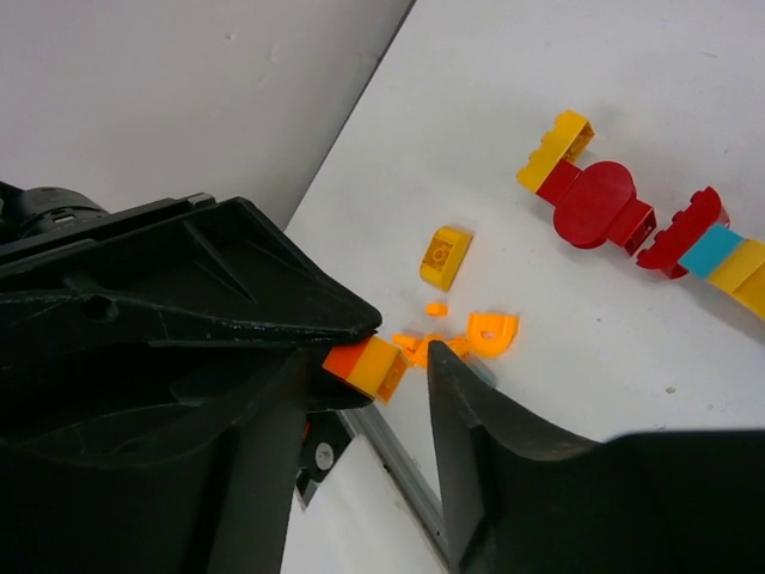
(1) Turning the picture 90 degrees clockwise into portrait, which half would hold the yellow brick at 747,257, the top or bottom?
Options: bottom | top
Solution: bottom
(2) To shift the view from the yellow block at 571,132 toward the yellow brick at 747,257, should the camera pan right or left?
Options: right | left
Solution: right
